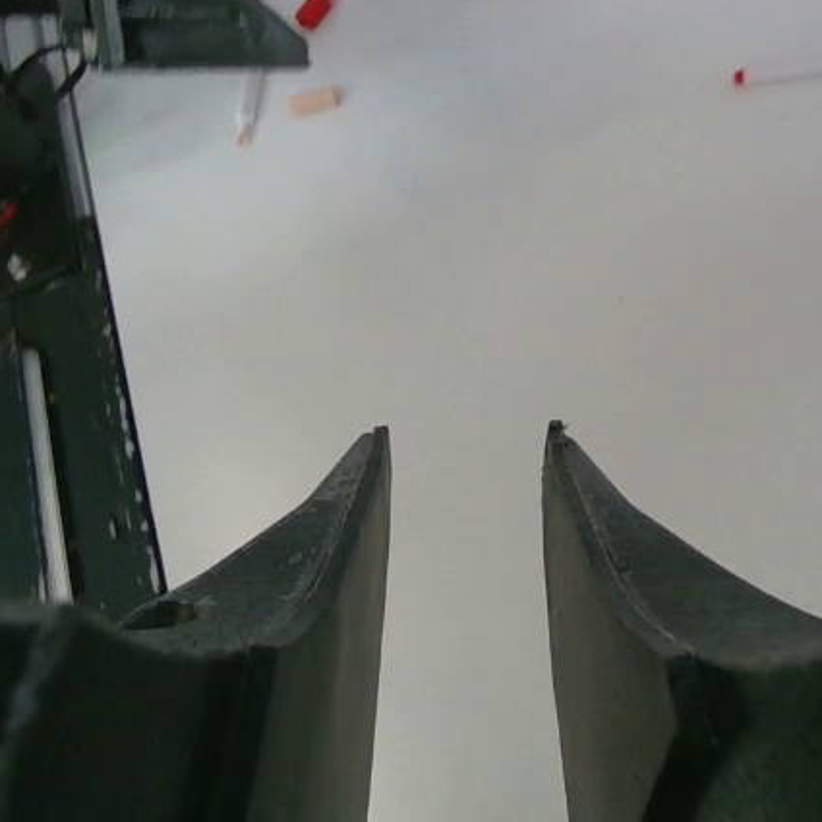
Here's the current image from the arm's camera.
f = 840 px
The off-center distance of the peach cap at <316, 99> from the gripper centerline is 4.1 inches to the left.
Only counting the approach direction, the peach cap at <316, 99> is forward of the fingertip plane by 15.4 inches.
